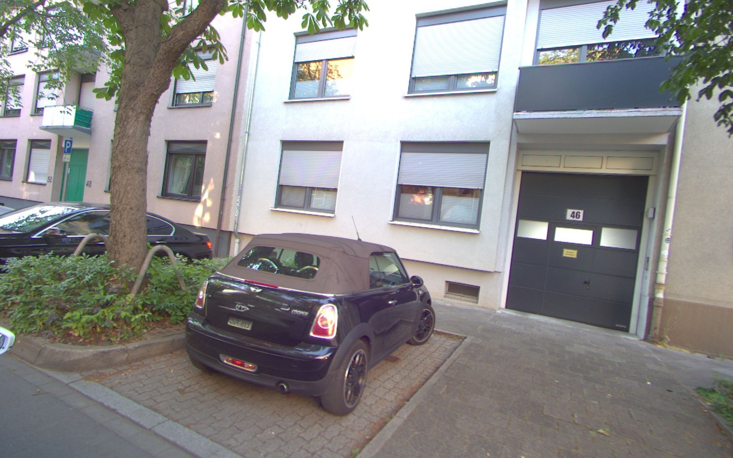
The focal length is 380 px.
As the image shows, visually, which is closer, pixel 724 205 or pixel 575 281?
pixel 724 205

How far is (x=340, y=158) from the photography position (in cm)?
998

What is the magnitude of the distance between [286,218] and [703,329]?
9250 mm

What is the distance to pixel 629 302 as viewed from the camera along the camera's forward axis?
24.7ft

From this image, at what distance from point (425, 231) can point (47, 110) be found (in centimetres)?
1684

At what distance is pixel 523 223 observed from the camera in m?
8.49

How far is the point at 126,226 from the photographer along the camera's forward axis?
13.9 ft

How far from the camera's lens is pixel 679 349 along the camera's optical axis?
6573 mm

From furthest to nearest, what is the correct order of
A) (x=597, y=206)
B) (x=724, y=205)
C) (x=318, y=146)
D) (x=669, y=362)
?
(x=318, y=146) → (x=597, y=206) → (x=724, y=205) → (x=669, y=362)

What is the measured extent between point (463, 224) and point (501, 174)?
133 cm

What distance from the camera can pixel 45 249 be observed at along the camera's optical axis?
5241 mm

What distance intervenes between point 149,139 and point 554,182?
7672mm

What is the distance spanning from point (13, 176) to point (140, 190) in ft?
65.2

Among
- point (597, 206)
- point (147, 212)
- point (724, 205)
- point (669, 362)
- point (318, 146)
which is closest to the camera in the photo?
point (147, 212)

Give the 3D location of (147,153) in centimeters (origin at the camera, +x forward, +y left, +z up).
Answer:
(433, 253, 95)

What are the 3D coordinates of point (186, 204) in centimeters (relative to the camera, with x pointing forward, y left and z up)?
(1240, 597, 109)

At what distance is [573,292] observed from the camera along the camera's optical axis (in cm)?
797

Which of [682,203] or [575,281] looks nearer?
[682,203]

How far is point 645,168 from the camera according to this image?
24.4ft

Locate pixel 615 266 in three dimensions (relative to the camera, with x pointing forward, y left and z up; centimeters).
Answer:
(766, -503, -54)

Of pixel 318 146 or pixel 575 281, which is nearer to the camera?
pixel 575 281

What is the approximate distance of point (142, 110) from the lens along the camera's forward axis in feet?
13.6

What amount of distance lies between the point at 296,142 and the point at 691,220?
9.05 meters
